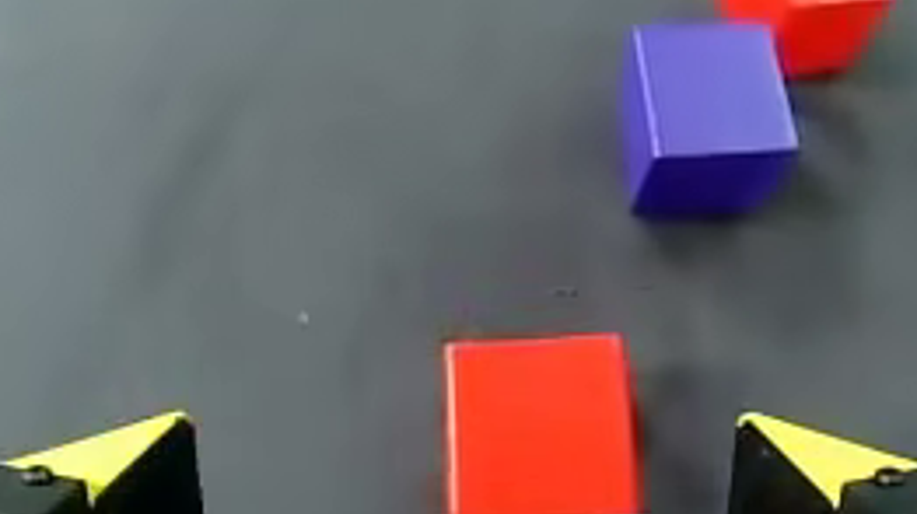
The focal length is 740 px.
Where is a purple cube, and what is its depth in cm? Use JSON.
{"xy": [705, 96], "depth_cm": 13.6}
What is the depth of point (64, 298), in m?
0.15
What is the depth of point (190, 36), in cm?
18.0
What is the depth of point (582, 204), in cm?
15.9
